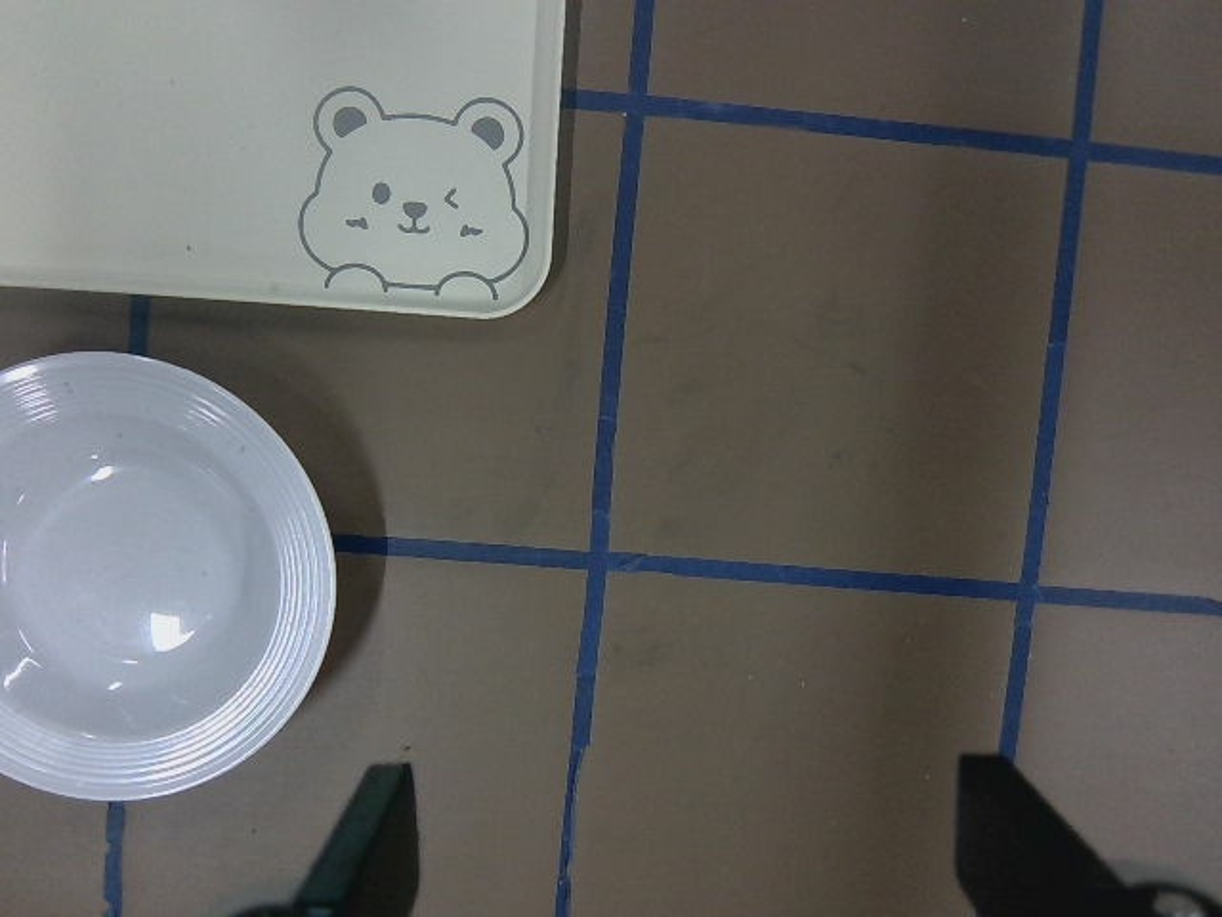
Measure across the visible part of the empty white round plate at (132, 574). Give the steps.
Real size ≈ 21.6 cm
Edges: (168, 365), (168, 795)
Size in pixels = 795 - 365 = 430 px
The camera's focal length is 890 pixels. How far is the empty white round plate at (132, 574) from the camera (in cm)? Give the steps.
Depth = focal length * real size / size in pixels = 890 * 21.6 / 430 = 44.7 cm
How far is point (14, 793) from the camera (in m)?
0.473
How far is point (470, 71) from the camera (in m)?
0.451
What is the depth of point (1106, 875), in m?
0.110
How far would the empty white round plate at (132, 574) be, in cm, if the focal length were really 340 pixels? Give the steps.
Depth = focal length * real size / size in pixels = 340 * 21.6 / 430 = 17.1 cm
